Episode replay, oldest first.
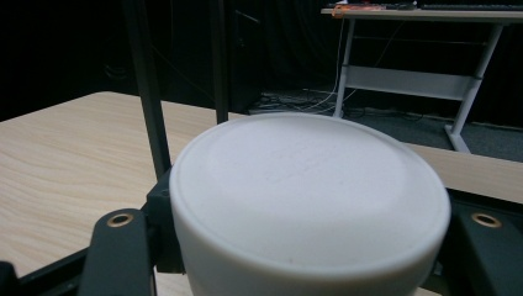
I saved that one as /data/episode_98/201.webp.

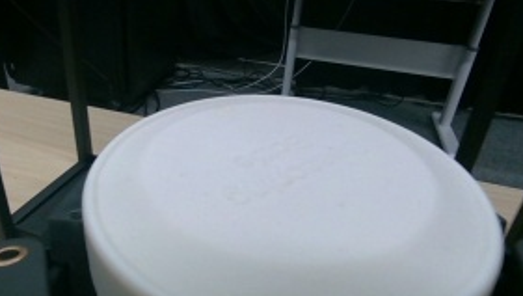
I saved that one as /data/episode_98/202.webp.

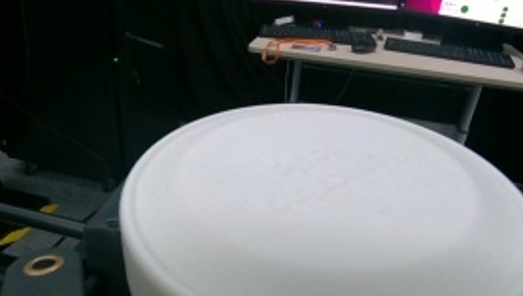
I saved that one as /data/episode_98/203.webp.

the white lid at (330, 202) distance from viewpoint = 74 millimeters
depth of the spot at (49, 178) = 1864 millimeters
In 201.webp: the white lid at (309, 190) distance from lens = 71 millimeters
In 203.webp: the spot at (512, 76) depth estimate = 1295 millimeters
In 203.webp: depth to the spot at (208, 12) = 2071 millimeters
